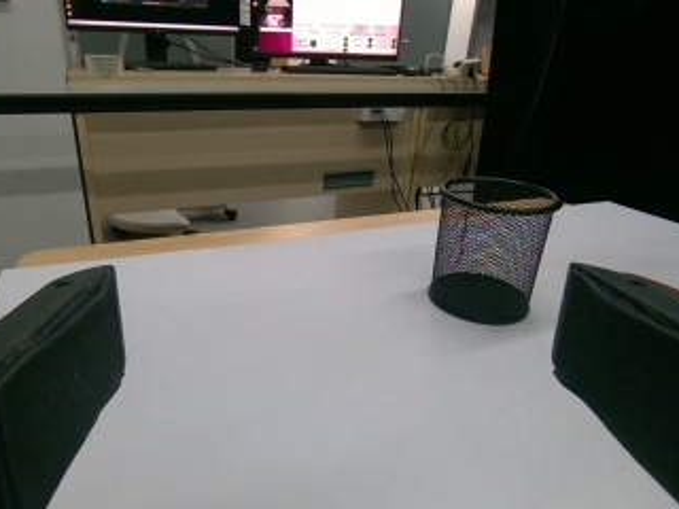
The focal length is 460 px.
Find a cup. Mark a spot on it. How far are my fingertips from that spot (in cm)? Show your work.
Where the fingertips would meet: pixel (326, 284), depth ≈ 11.4 cm
Cup: pixel (491, 249), depth ≈ 34.3 cm
Forward = object depth - fingertip depth = 34.3 - 11.4 = 22.9 cm
Right of the fingertips ≈ 14.2 cm
Down from the fingertips ≈ -1.1 cm
Distance = √(forward² + right² + down²) = √(22.9² + 14.2² + (-1.1)²) = 27.0 cm
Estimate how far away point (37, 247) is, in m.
1.393
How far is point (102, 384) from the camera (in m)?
0.081
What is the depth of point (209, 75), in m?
1.433
